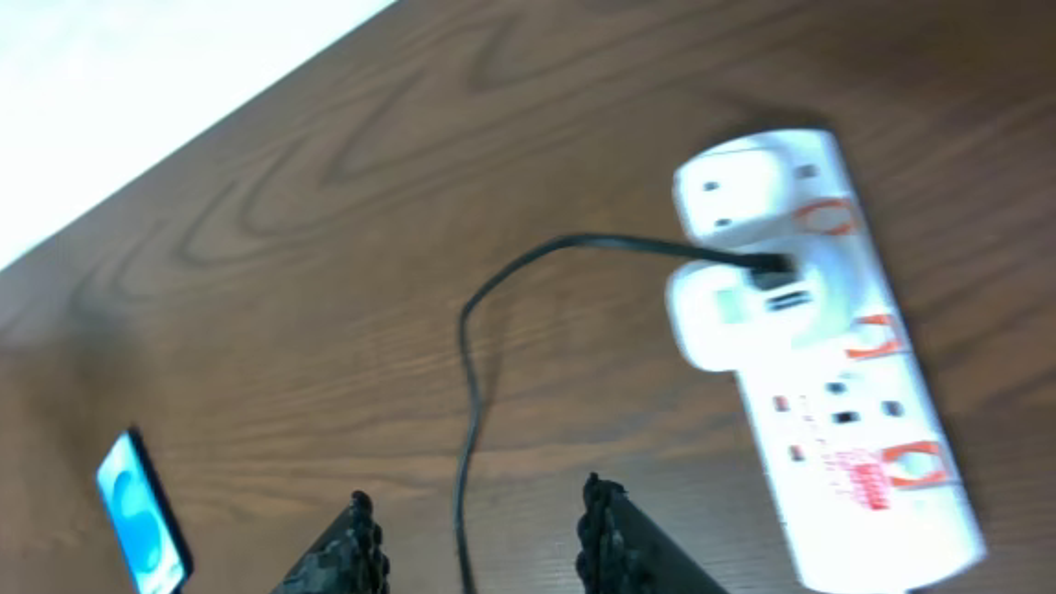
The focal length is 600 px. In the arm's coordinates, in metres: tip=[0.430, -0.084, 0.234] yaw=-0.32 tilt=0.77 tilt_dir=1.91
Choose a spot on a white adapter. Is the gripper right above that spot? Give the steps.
White adapter: pixel (804, 331)
Where the gripper would land: (709, 463)
Gap right in the image ≈ 0.047 m
Gap up in the image ≈ 0.056 m
Image right, in the arm's axes = (cos(yaw), sin(yaw)) = (cos(-0.32), sin(-0.32)) = (0.949, -0.315)
Image up, in the arm's axes = (-sin(yaw), cos(yaw)) = (0.315, 0.949)
Move = gap right * image right + gap up * image up = 0.047 * (0.949, -0.315) + 0.056 * (0.315, 0.949) = (0.062, 0.038) m
Target = tip + move = (0.430, -0.084) + (0.062, 0.038) = (0.492, -0.046) m
Distance to move = sqrt(0.062^2 + 0.038^2) = 0.073 m
Lined up (within 0.02 m)? 0.073 >= 0.02, so no
